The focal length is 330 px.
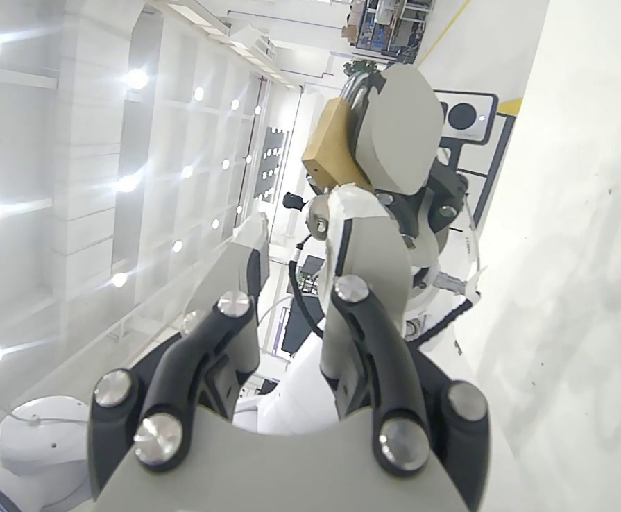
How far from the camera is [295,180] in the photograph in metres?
5.77

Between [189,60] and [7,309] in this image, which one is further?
[189,60]

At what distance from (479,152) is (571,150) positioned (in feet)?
5.54

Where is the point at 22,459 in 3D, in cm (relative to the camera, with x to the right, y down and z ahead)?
(-37.1, 27.1, 39.6)

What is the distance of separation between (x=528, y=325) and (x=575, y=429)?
10.8 centimetres

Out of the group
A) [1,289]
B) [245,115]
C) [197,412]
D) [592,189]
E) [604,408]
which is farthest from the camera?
[245,115]

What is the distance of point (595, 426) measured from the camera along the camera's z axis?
0.870ft

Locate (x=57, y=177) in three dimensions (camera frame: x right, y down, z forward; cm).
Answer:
(-238.3, -73.1, 277.9)

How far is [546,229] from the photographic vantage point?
0.37 meters

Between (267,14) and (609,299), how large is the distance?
514.4cm

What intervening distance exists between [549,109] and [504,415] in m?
0.35

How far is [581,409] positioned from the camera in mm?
282

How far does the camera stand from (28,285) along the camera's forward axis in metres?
2.82

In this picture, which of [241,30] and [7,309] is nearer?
[7,309]

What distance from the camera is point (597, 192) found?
0.30 metres

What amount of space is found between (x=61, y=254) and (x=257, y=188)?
3545 mm

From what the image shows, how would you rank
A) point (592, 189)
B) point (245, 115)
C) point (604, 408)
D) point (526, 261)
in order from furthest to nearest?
point (245, 115), point (526, 261), point (592, 189), point (604, 408)

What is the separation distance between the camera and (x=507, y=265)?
42.6 cm

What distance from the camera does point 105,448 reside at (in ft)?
0.21

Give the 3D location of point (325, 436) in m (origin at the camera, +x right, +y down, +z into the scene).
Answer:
(0.003, 0.035, 0.069)

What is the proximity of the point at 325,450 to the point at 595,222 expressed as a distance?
34.2cm

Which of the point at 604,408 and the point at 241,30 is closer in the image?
the point at 604,408

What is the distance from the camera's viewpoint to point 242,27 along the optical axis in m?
4.10
